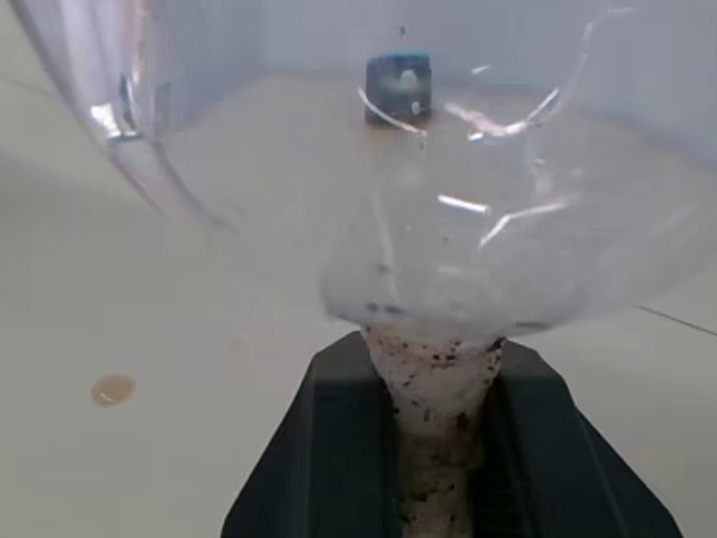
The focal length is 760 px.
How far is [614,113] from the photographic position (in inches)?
5.18

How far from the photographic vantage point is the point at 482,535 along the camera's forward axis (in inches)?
2.93

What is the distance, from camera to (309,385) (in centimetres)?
7.7

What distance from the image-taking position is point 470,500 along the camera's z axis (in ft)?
0.260

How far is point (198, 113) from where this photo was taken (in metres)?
0.094

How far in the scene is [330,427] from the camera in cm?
6.9

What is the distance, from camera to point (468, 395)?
7.4cm

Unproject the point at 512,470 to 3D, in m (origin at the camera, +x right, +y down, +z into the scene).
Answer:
(0.014, 0.018, 0.068)

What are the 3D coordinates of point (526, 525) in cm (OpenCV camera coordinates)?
(1.4, 2.1, 6.3)

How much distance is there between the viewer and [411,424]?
0.076m

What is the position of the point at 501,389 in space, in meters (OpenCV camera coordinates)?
(0.014, 0.012, 0.076)

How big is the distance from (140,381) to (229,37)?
0.129 m

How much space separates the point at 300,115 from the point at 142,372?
0.136 meters

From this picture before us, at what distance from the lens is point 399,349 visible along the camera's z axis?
0.072m
